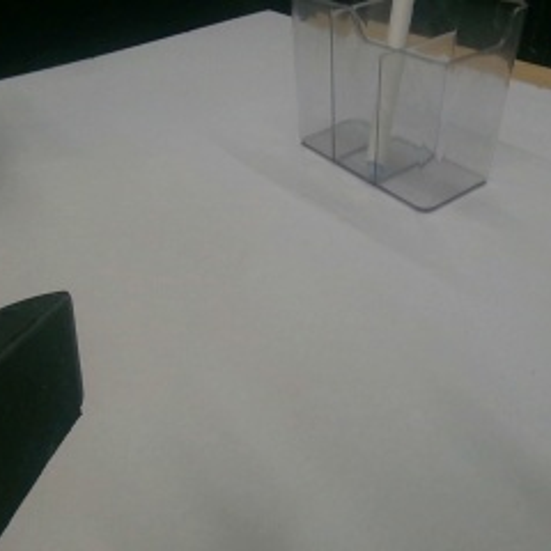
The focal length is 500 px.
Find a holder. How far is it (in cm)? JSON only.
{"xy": [402, 106], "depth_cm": 26.8}
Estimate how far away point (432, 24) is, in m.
0.30
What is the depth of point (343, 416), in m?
0.19
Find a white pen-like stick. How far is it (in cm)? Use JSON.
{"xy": [391, 70], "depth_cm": 26.2}
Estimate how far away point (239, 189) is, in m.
0.33
